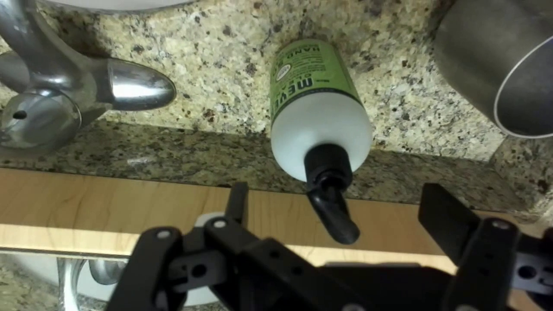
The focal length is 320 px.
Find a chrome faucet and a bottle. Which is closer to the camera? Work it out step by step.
Chrome faucet: at (71, 85), depth ~ 24.3 cm
Bottle: at (321, 128), depth ~ 19.0 cm
Compare the depths: 19.0 < 24.3
Answer: bottle
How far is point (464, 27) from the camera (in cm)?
23.0
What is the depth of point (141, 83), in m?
0.28
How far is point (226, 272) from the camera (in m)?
0.11
